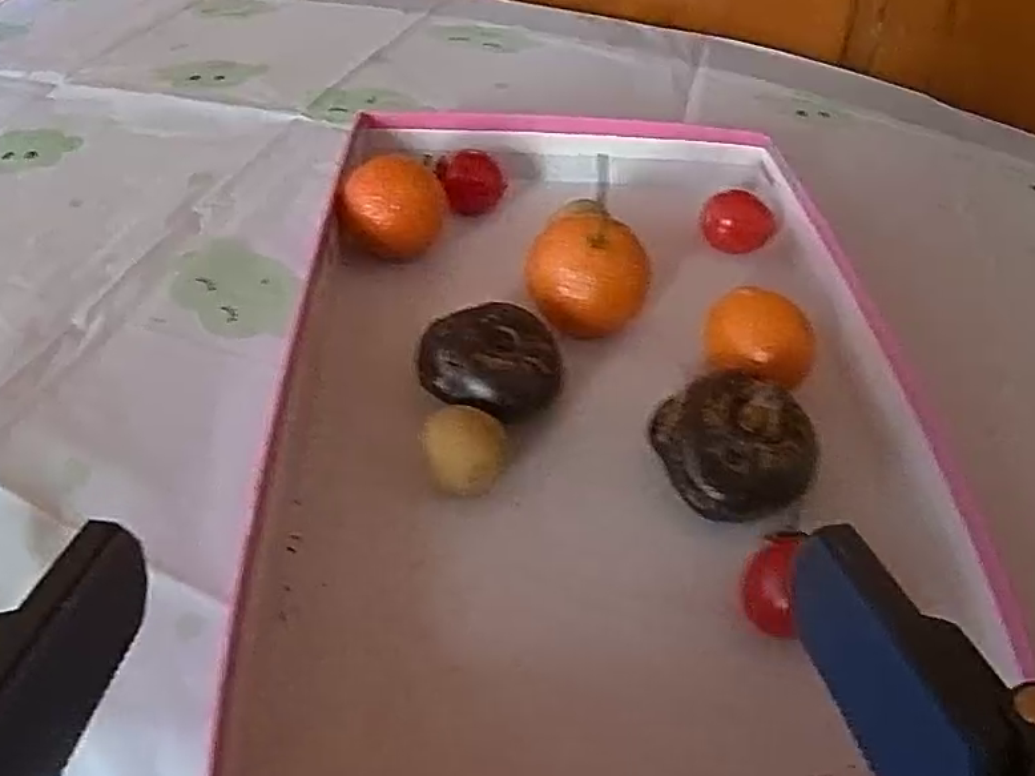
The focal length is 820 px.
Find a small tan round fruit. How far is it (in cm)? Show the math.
Pixel: (460, 442)
Endpoints: (463, 406), (463, 495)
Size in pixels = 495 - 406 = 89 px
True size ≈ 2.4 cm
Depth = focal length · true size / size in pixels = 820 · 2.4 / 89 = 22.1 cm
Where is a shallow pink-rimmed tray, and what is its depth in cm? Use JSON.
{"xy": [520, 688], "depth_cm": 17.7}
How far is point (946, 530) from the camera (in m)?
0.194
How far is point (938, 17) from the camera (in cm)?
48.8
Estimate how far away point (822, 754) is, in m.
0.161
